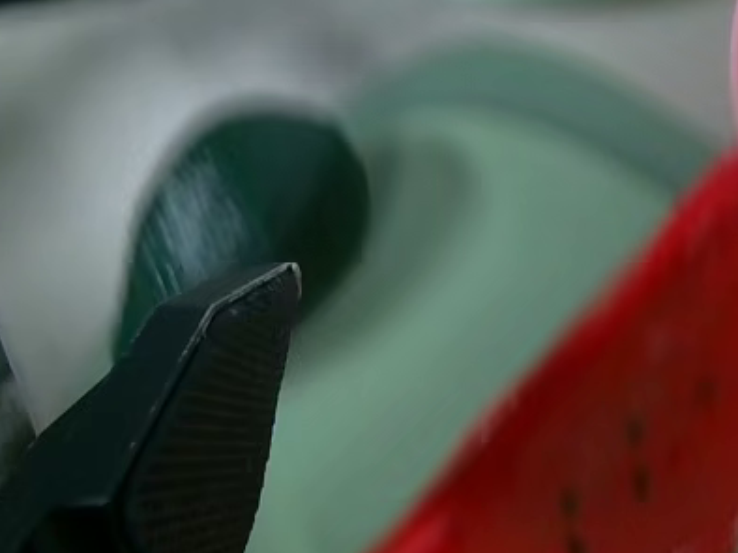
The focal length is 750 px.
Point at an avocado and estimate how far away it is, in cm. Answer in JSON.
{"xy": [240, 235], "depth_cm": 18.2}
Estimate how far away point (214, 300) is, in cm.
7.7
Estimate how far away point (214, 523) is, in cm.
7.2
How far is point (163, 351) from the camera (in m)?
0.069
